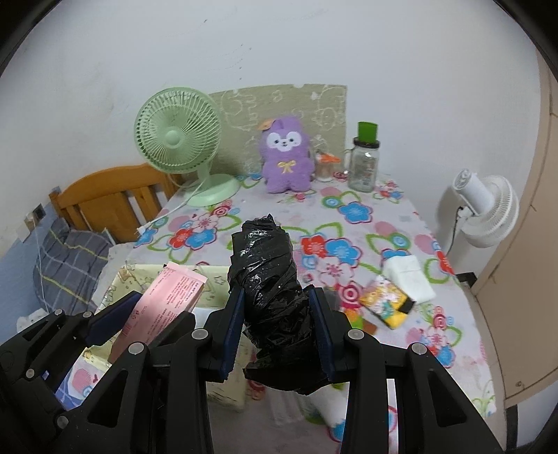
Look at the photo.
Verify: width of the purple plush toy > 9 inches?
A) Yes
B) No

B

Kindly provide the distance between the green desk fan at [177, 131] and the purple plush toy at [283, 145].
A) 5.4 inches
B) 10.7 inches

B

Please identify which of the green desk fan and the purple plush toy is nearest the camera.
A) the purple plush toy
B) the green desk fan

B

